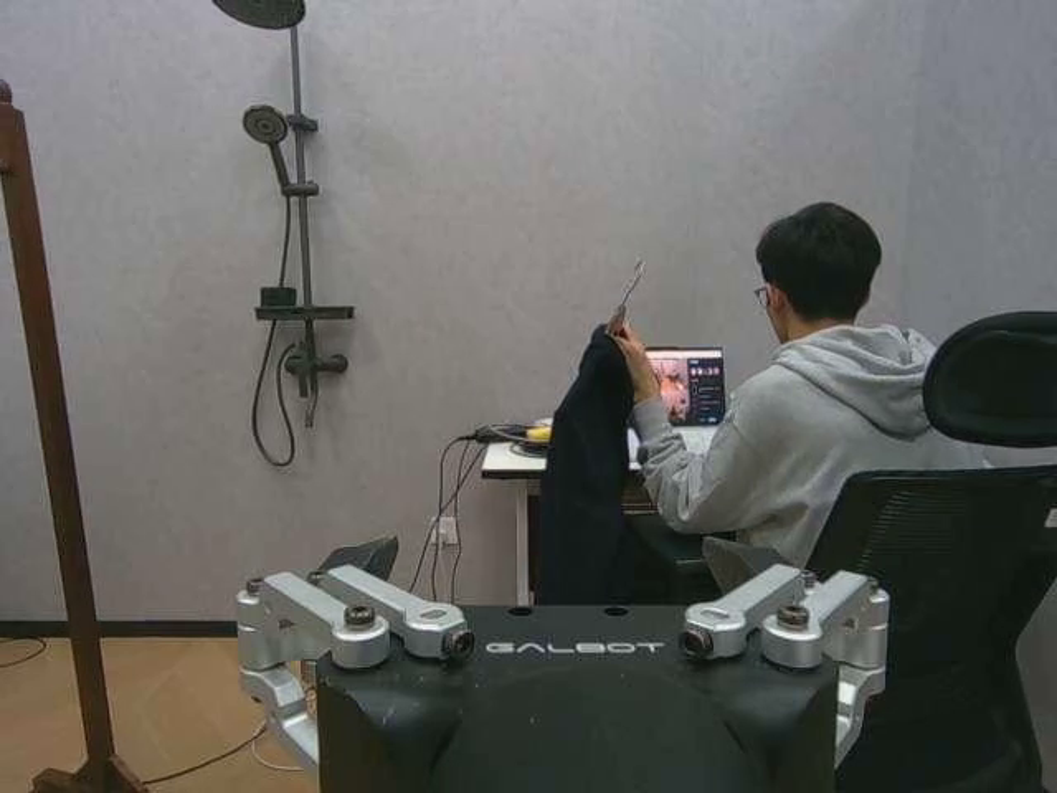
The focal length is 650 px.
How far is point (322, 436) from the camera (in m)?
2.10
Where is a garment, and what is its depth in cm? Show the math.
Position in the image: (582, 537)
Edges: (548, 465), (627, 466)
Span in the image = √((627 − 548)² + (466 − 465)²) = 79 px
True span ≈ 13.7 cm
Distance = focal length × true span / span in the image = 650 × 13.7 / 79 = 112.7 cm
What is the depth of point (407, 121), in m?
1.94
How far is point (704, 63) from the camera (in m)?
1.89
